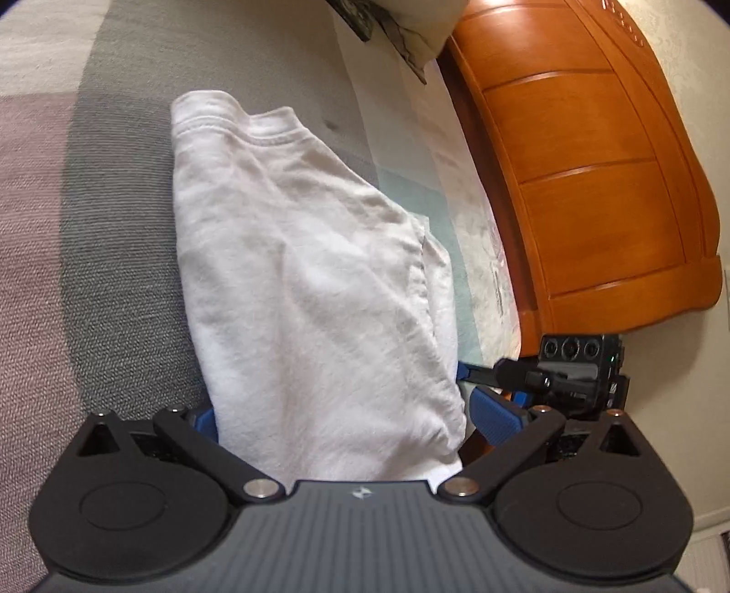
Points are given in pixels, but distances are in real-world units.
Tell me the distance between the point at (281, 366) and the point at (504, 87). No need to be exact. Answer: 85 centimeters
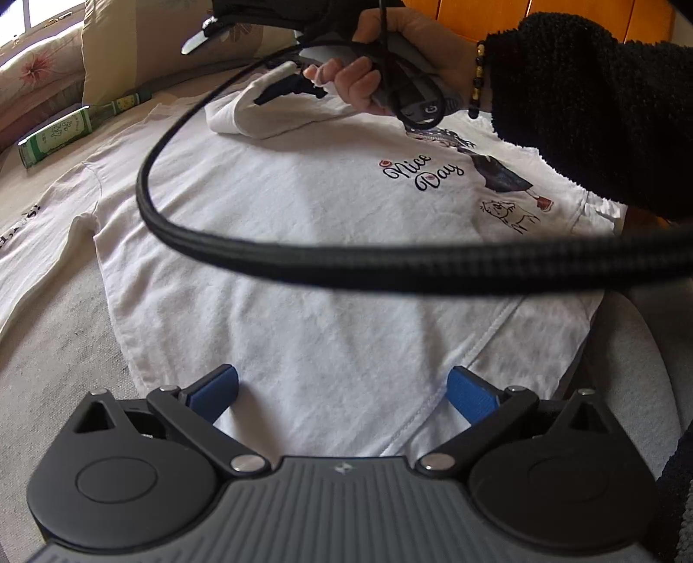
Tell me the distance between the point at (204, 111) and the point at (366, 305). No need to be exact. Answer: 34 centimeters
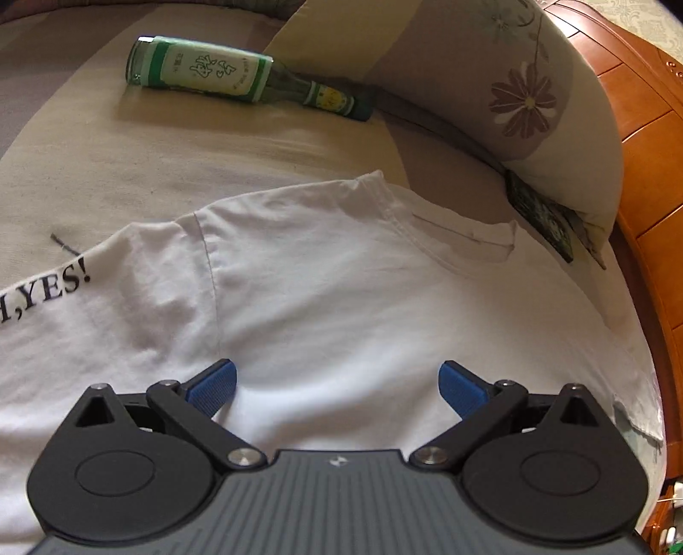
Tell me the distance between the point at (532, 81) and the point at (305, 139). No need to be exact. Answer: 30 centimeters
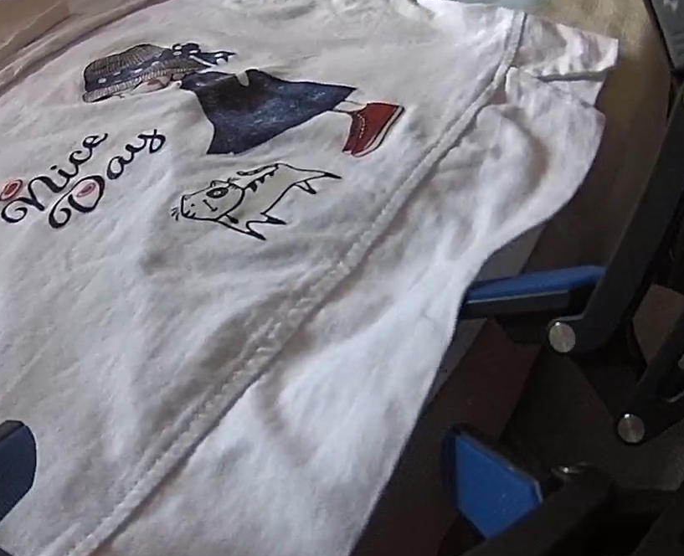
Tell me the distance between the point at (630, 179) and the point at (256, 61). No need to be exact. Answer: 20 centimeters
